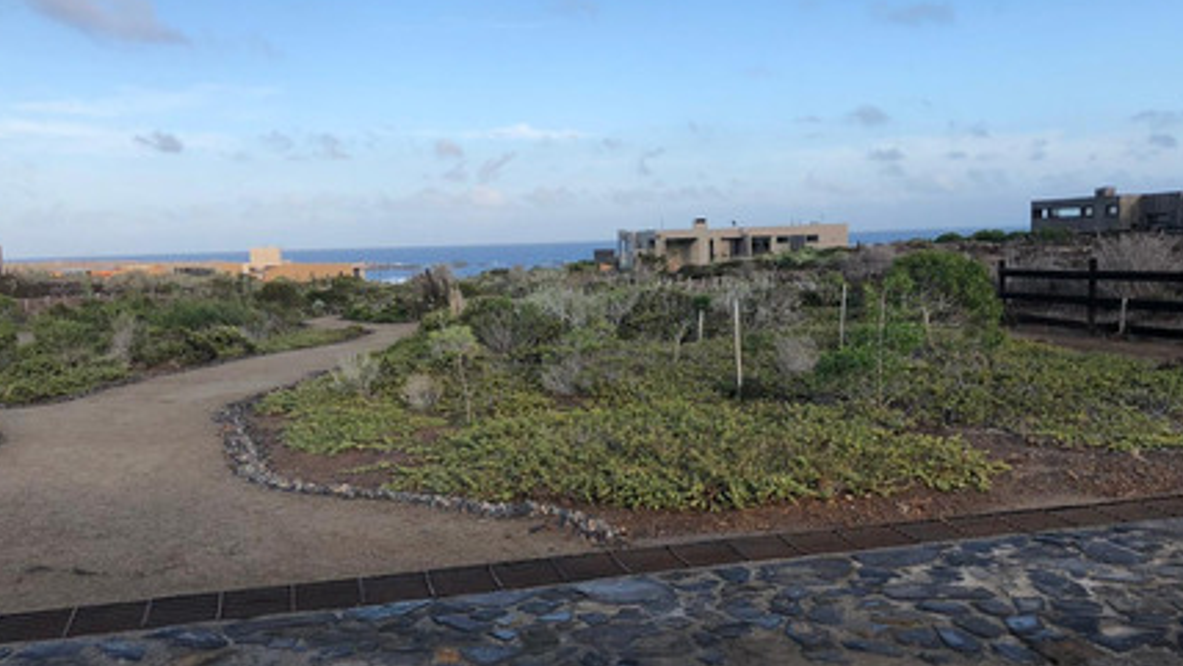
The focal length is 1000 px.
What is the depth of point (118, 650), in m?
4.246
